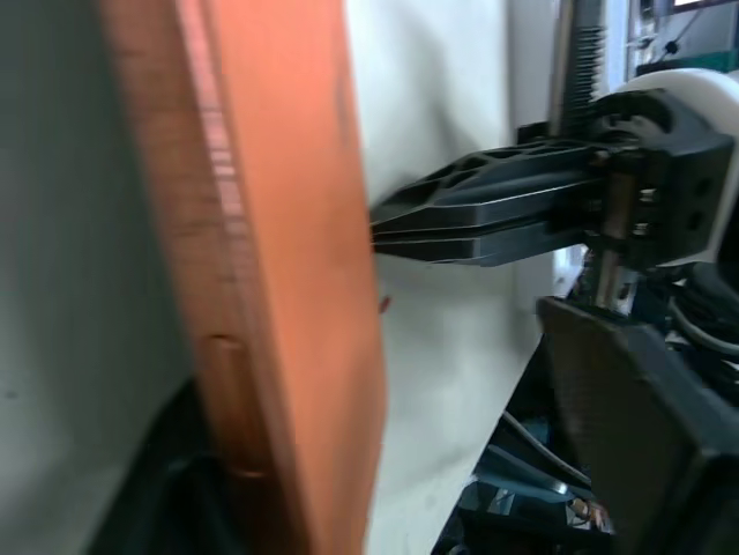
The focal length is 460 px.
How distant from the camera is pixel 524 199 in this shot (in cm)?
12.3

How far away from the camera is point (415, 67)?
0.464 ft

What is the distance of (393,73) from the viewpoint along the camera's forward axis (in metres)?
0.13

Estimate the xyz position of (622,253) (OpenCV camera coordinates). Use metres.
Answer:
(0.077, -0.008, 0.138)

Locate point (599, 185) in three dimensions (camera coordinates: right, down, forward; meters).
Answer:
(0.068, -0.028, 0.134)

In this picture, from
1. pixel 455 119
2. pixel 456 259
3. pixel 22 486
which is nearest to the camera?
pixel 22 486

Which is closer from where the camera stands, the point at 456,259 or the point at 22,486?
the point at 22,486

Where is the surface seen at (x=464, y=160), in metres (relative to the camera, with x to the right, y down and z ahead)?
(0.028, -0.035, 0.133)

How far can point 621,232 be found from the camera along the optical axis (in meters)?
0.13

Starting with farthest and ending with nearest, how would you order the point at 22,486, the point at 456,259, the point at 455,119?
the point at 455,119
the point at 456,259
the point at 22,486

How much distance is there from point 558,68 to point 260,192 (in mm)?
125

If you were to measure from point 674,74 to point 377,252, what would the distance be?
114 mm

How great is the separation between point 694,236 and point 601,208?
2.7cm

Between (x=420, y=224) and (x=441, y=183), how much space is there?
0.01 meters

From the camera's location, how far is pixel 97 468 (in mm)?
72

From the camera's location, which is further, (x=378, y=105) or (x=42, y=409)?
(x=378, y=105)

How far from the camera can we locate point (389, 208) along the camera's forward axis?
4.78 inches

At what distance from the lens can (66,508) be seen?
6.9 cm

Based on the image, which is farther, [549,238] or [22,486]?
[549,238]

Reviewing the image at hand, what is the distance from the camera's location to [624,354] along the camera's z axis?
0.07 metres

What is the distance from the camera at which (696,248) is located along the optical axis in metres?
0.14

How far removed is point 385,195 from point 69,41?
0.08 meters
